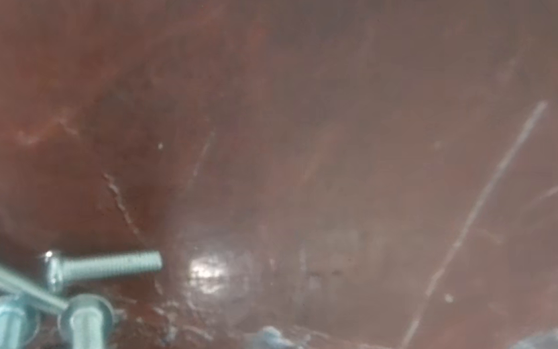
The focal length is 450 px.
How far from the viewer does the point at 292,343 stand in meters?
0.110

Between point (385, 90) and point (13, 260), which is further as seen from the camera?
point (385, 90)

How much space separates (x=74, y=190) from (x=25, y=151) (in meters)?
0.012

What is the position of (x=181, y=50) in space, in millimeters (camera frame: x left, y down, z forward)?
(18, -21, 82)

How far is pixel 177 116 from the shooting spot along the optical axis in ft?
0.277

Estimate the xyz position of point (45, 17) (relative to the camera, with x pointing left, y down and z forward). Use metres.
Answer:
(0.039, -0.025, 0.070)

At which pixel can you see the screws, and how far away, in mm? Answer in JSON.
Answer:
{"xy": [104, 268], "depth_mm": 82}

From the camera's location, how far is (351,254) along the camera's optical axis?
110mm

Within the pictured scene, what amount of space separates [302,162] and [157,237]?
0.032 meters

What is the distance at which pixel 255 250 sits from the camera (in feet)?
0.326

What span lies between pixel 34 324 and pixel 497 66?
105mm

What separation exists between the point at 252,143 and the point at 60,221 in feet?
0.132

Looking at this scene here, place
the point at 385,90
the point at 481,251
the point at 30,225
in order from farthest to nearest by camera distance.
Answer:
the point at 481,251
the point at 385,90
the point at 30,225

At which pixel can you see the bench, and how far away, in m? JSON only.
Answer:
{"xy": [266, 9], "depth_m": 0.086}

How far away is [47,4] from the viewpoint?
7.0 cm

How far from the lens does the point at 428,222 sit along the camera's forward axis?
0.115 m

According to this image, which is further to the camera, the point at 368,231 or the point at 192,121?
the point at 368,231

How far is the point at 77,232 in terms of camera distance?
0.082 meters

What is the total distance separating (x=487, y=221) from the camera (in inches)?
4.79
